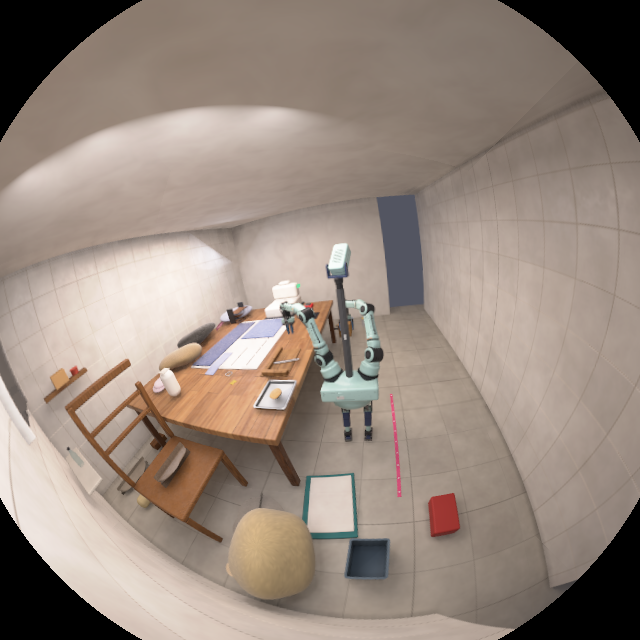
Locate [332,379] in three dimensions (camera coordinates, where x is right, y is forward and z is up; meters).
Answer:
(0.085, 1.465, -0.405)

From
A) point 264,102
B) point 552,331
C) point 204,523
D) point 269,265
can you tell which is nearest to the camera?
point 264,102

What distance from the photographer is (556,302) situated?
0.78m

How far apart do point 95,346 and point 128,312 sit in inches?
25.12

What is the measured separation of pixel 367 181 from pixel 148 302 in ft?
10.87

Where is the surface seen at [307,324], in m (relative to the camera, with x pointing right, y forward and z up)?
(-0.082, 1.444, -0.029)

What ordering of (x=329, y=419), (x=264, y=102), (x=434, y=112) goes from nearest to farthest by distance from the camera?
(x=264, y=102) → (x=434, y=112) → (x=329, y=419)

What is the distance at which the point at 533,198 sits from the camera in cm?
78.2

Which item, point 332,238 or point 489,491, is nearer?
point 489,491

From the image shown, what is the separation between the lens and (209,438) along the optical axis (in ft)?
6.64

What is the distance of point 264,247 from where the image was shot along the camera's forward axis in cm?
444.0

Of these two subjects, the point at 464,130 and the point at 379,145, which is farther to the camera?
the point at 379,145

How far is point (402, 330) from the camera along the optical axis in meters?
3.73

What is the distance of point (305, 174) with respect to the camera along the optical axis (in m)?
1.85

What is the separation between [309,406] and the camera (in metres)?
2.39

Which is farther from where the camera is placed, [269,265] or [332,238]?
[269,265]

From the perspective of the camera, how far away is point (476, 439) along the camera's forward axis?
56.35 inches

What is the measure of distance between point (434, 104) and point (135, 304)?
341.4 centimetres

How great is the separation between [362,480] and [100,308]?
10.305 ft

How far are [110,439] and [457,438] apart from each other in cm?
362.3

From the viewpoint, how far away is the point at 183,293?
3.02 m

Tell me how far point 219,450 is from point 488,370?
2545mm

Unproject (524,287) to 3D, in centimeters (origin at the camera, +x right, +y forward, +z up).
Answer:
(150.9, 112.0, 24.0)
